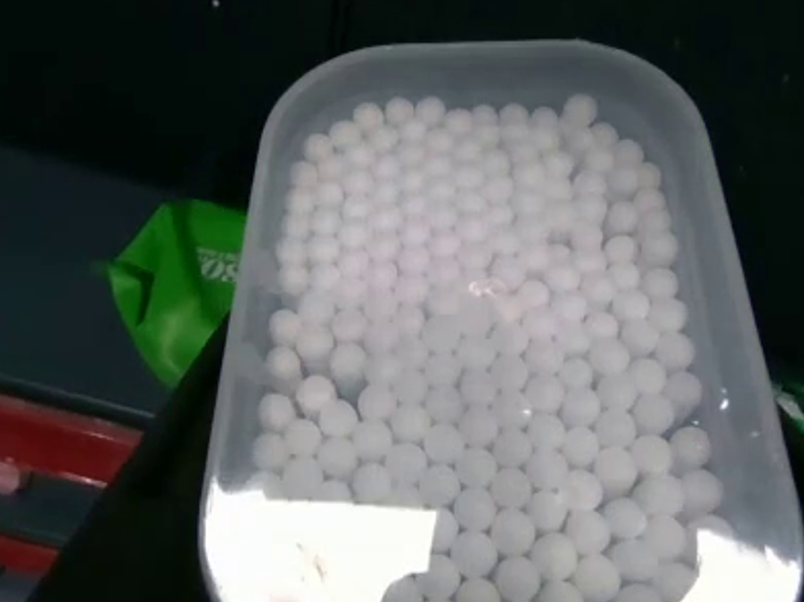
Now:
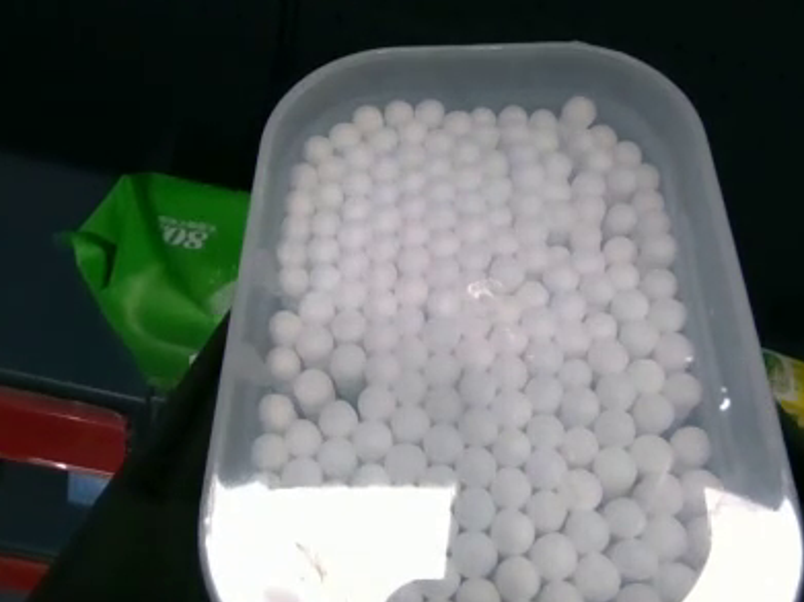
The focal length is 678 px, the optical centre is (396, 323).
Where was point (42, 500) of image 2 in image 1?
[78, 493]
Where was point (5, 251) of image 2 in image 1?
[45, 263]
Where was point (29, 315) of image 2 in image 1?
[67, 330]
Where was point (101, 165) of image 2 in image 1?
[144, 176]
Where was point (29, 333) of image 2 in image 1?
[66, 349]
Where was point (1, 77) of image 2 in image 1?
[48, 83]
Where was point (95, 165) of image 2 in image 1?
[138, 176]
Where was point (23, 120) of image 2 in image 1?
[69, 128]
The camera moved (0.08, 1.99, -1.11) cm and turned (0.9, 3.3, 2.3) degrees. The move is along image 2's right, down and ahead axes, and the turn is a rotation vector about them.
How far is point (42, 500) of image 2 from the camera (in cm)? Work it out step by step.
Match in image 1: (78, 493)
Lens distortion: small
Corrected for the turn = (78, 493) rotated by (-0.9, -3.3, -2.3) degrees = (35, 523)
Shift in y = 523 - 500 = 23 px
Pixels from centre = 523 - 323 = 200 px
Depth = (focal length * move down - pixels from centre * move ahead) / shift = (678 * 1.99 - 200 * (-1.11)) / 23 = (1349.22 - (-222)) / 23 = 1571.22 / 23 = 68.3 cm
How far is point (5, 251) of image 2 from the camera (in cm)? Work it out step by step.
Match in image 1: (45, 263)
Lens distortion: small
Corrected for the turn = (45, 263) rotated by (-0.9, -3.3, -2.3) degrees = (-8, 287)
Shift in y = 287 - 251 = 36 px
Pixels from centre = 287 - 323 = -36 px
Depth = (focal length * move down - pixels from centre * move ahead) / shift = (678 * 1.99 - (-36) * (-1.11)) / 36 = (1349.22 - 39.96) / 36 = 1309.26 / 36 = 36.4 cm
